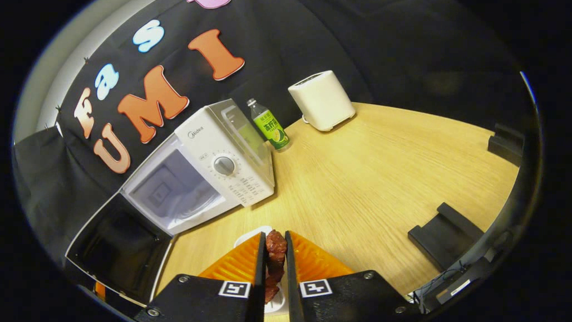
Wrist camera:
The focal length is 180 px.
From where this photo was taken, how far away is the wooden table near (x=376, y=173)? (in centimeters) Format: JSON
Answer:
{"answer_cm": 27.1}
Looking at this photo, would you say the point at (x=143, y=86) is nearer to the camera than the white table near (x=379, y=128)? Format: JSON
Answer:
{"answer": null}
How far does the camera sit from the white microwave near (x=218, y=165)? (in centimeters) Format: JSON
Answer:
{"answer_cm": 31.3}
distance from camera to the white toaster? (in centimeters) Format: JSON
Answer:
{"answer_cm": 41.4}
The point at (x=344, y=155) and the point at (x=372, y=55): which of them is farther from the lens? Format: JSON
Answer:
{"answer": "point at (x=372, y=55)"}
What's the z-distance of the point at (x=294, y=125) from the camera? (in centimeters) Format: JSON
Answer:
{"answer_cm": 72.5}
